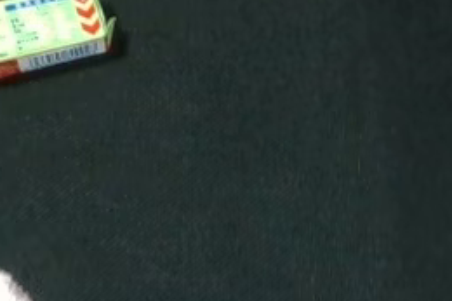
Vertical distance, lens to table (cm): 40.8
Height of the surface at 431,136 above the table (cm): 0.0
